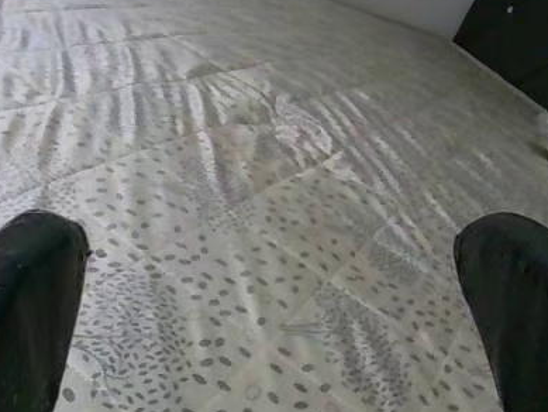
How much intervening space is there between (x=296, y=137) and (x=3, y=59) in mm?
308

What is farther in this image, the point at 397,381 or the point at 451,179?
the point at 451,179

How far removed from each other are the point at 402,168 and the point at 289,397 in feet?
1.371

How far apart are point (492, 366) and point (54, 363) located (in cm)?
7.1

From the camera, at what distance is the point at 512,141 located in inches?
40.17

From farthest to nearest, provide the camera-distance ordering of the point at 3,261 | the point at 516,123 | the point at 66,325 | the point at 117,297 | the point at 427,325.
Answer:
the point at 516,123 → the point at 427,325 → the point at 117,297 → the point at 66,325 → the point at 3,261

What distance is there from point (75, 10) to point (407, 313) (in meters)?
0.538

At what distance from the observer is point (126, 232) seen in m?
0.384

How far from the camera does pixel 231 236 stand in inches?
16.83

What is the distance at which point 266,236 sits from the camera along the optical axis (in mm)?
446

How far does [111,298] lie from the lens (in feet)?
1.080

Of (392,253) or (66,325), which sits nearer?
(66,325)

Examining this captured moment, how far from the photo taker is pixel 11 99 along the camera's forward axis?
0.466 metres

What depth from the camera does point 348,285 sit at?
1.427ft

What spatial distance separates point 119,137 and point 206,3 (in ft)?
1.853

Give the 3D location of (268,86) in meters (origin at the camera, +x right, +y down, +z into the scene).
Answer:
(-0.008, -0.153, 0.738)

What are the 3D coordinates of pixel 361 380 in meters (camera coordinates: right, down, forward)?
(0.053, 0.106, 0.357)

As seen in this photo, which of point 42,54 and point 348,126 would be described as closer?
point 42,54

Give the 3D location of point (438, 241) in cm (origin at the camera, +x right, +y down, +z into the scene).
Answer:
(15.6, 3.4, 56.0)

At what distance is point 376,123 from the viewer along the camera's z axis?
79.5 centimetres

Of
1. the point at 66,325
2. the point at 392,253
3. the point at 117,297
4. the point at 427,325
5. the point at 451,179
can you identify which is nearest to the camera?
the point at 66,325

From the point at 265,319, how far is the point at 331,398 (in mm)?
63

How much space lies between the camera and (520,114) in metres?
1.232
